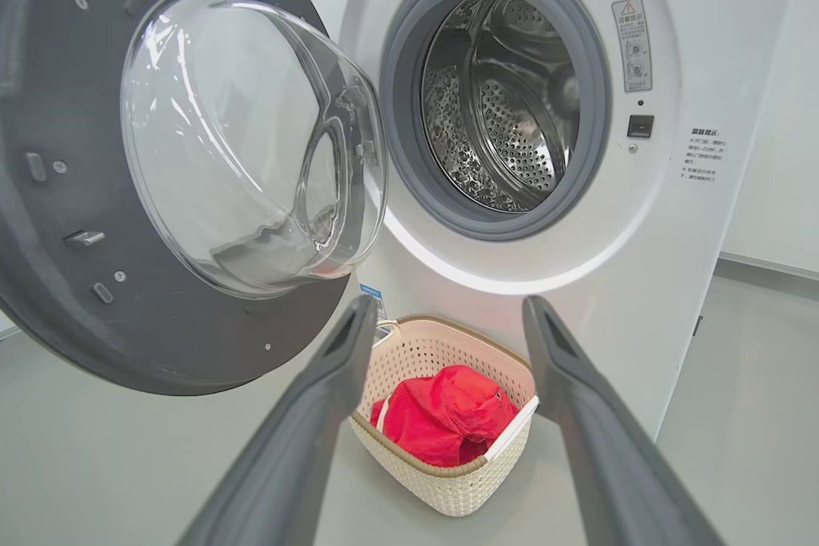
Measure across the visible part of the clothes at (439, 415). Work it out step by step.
Physical size ≈ 12.7 cm
Opposite edges: (409, 453), (476, 371)
Size in pixels = √((476 - 409)² + (453 - 371)²) = 106 px
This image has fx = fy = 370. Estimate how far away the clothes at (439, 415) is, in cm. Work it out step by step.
Depth = focal length × physical size / size in pixels = 370 × 12.7 / 106 = 44.3 cm
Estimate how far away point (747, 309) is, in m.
0.68
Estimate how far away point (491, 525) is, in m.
0.43
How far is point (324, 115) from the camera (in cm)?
30.5
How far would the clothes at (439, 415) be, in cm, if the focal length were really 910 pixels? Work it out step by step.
Depth = focal length × physical size / size in pixels = 910 × 12.7 / 106 = 109.0 cm
